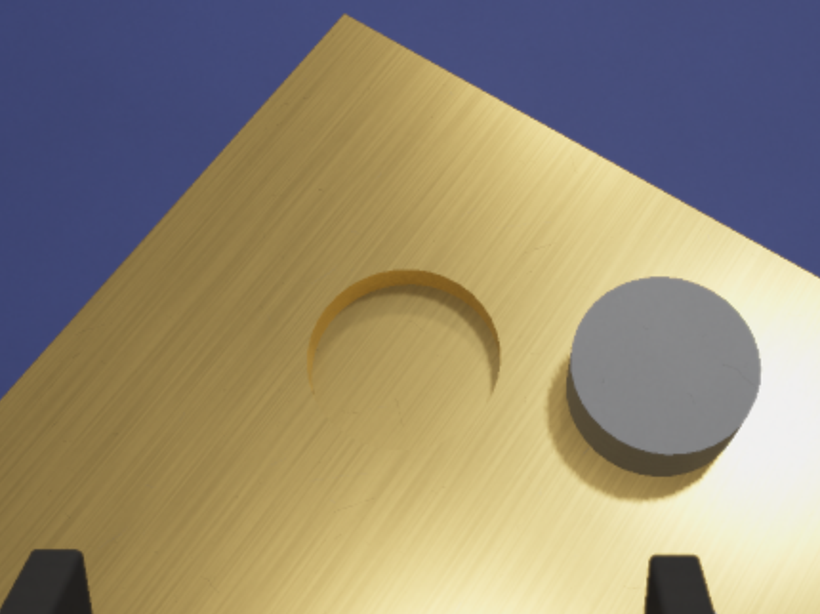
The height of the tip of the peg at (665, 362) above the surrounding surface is 1.3cm.
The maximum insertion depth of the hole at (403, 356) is 0.6cm.
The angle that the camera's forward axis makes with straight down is 24 deg.
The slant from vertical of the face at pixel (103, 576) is 90 deg.
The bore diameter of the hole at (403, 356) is 3.3cm.
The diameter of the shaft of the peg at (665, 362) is 3.1cm.
